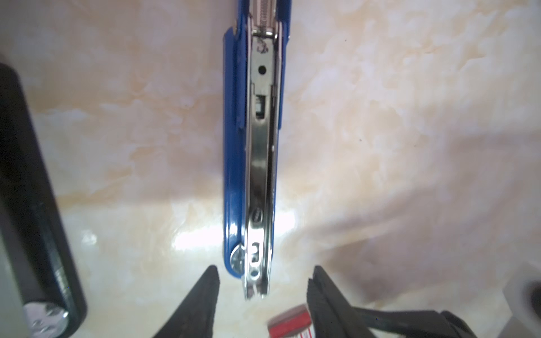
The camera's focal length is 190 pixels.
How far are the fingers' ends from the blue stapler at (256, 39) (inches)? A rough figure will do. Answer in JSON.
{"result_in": 4}

